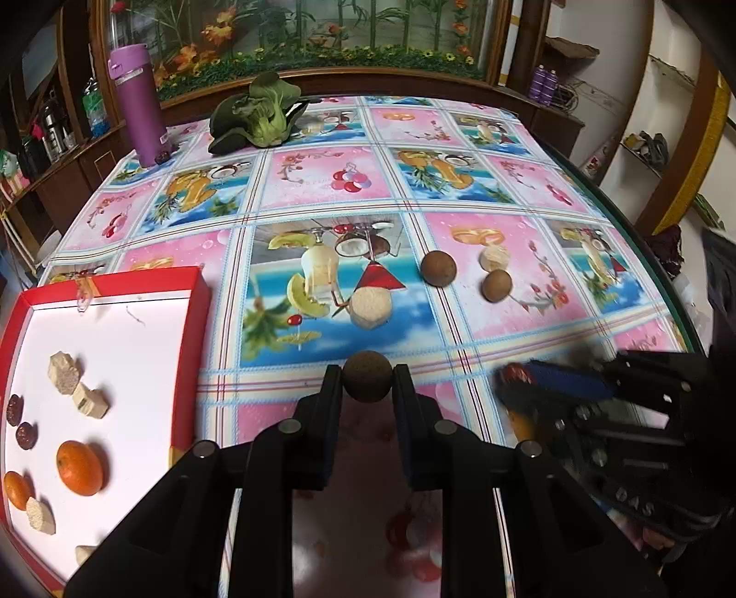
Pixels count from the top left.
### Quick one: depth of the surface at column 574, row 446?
0.082 m, roughly.

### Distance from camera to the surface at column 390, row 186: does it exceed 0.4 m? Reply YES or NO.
NO

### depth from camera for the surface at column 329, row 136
That's 0.328 m.

